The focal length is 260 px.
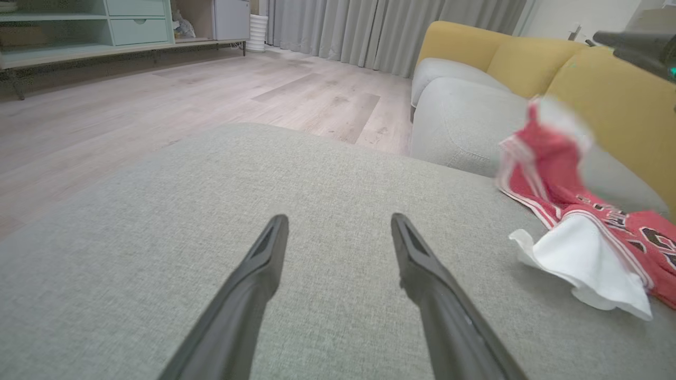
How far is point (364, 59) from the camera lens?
128.47 inches

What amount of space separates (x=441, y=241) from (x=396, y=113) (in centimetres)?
180.8

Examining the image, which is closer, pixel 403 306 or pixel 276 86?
pixel 403 306

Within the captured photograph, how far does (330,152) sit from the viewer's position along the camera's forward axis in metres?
0.362

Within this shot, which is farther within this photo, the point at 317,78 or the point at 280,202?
the point at 317,78

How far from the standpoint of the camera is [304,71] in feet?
8.048

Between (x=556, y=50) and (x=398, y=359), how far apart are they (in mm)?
1847

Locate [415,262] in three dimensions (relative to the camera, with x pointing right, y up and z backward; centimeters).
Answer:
(2.3, -1.8, -7.8)

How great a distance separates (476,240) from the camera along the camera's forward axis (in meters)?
0.238

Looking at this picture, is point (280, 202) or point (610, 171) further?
point (610, 171)

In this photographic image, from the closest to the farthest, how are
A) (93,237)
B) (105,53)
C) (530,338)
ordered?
(530,338)
(93,237)
(105,53)

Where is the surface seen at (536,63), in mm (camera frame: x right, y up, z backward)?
(1140, 802, -1438)

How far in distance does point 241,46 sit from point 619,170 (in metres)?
3.240

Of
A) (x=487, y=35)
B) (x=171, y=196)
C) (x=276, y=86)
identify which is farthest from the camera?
(x=487, y=35)

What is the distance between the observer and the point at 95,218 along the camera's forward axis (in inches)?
8.26

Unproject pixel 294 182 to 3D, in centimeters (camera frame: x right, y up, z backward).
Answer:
(-4.7, 2.1, -28.0)

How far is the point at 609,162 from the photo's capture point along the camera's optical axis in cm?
66.2

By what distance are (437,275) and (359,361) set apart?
0.335ft

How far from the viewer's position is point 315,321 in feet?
0.518

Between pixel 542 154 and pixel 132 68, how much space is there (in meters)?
2.279

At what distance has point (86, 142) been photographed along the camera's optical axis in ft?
2.957

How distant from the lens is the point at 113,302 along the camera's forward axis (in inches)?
6.08

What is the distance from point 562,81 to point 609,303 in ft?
4.890
